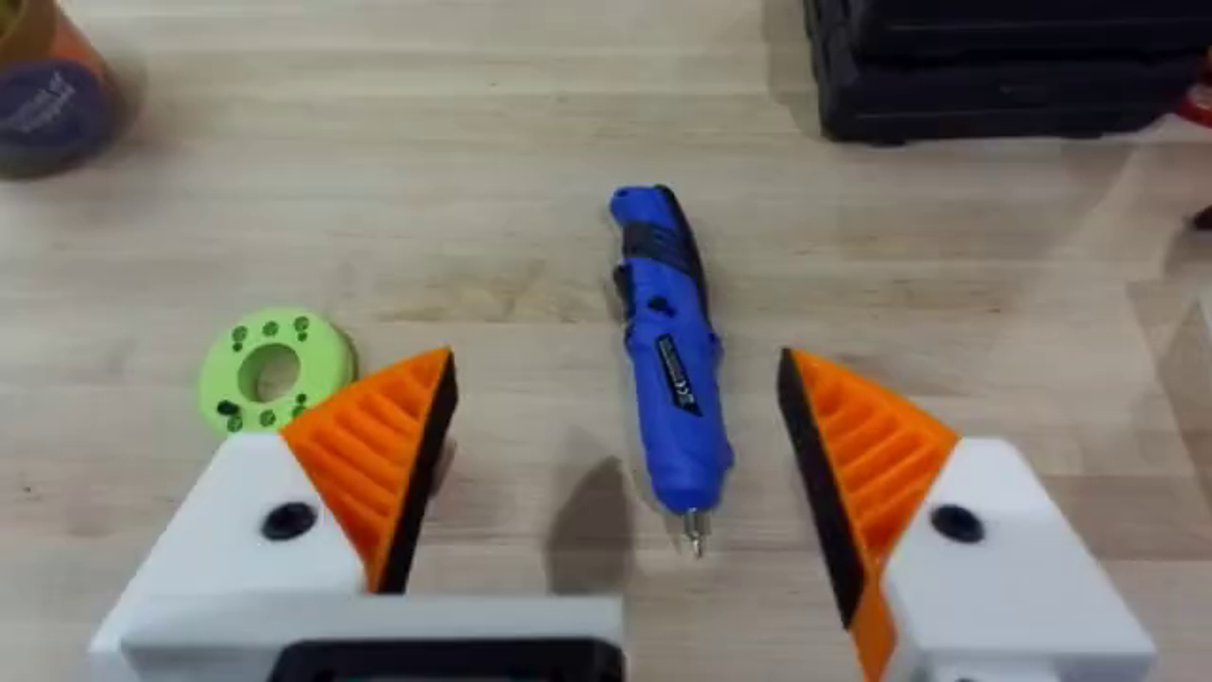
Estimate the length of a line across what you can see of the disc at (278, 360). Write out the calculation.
True span ≈ 8.9 cm
Edge pixels: (201, 411), (333, 326)
Apparent span = √((333 - 201)² + (411 - 326)²) = 157 px
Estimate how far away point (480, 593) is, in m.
0.388
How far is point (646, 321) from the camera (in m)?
0.401
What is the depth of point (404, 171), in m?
0.490
